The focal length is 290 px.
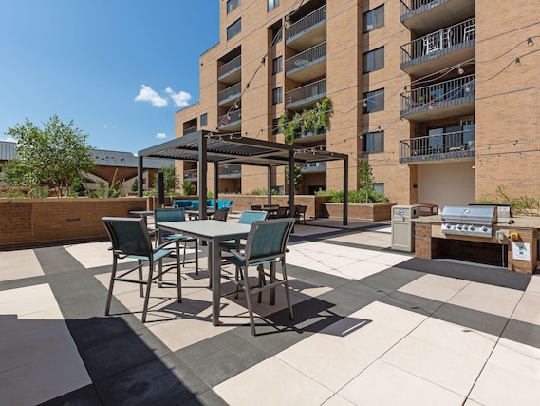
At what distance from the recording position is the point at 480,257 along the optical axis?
6.17 metres

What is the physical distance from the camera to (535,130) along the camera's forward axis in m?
12.6

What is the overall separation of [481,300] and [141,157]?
11565 mm

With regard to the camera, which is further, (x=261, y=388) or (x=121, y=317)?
(x=121, y=317)

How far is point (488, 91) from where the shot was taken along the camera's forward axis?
13.8 metres

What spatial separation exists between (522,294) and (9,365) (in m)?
5.85

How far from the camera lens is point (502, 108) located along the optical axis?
13.4m

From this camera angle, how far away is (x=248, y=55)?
26071 millimetres

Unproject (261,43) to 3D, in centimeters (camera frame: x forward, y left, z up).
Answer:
(2476, 76, 1370)

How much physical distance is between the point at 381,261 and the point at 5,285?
6.51m

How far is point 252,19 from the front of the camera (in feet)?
84.2

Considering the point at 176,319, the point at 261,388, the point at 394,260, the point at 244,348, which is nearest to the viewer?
the point at 261,388

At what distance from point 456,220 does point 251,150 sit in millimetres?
7613

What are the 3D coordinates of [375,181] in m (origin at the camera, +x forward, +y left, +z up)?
(18.01, -6.47, 1.34)

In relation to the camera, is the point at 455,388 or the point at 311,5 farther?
the point at 311,5

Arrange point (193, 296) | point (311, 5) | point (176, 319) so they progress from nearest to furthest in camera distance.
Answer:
point (176, 319) < point (193, 296) < point (311, 5)

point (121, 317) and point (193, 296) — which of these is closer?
point (121, 317)

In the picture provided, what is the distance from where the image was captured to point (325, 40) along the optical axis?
21.6 meters

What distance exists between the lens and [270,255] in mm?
3215

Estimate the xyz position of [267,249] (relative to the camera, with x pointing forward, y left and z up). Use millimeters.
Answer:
(3178, 35, -513)

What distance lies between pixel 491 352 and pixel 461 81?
16.7 meters

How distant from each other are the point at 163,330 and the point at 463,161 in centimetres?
1767

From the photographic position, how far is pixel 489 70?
45.3 ft
